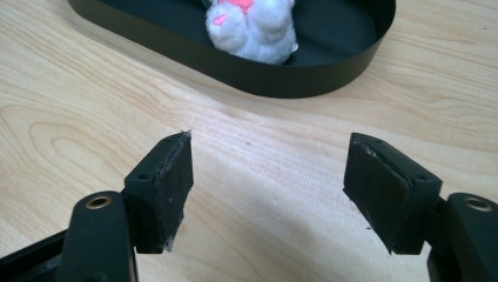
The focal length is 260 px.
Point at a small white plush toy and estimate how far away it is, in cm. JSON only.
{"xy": [249, 25], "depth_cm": 15.5}
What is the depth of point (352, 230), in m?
0.131
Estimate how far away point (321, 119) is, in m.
0.165
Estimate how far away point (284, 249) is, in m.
0.126
